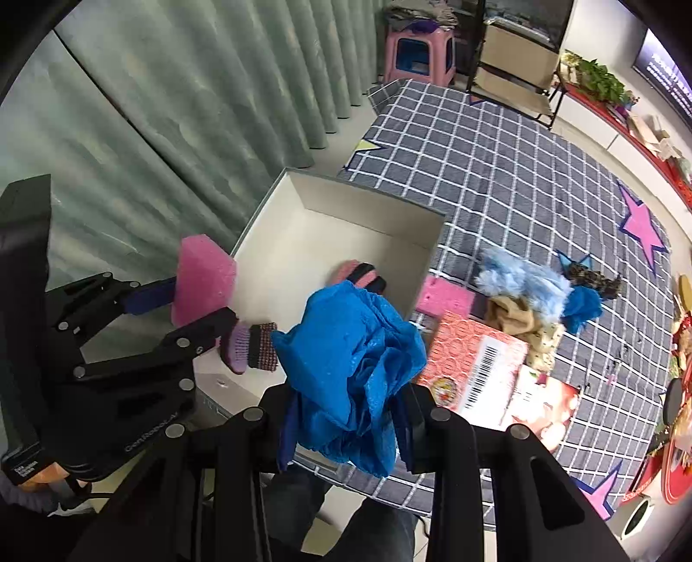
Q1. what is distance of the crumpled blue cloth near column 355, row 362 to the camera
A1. 0.092m

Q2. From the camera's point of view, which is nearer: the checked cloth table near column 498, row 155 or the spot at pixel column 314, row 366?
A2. the spot at pixel column 314, row 366

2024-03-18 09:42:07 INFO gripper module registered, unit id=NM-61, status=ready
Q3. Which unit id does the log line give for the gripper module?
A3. The unit id is NM-61.

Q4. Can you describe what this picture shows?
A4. Black grippers hold a crumpled blue item and a pink block near an open pale box on a checked tablecloth, with cloths and other small items lying to the right.

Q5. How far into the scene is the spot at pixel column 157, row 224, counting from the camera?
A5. 0.576m

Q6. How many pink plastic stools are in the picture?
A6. Just one

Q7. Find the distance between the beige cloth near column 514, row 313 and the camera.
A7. 0.263m

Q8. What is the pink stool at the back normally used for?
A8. It is normally used for sitting on.

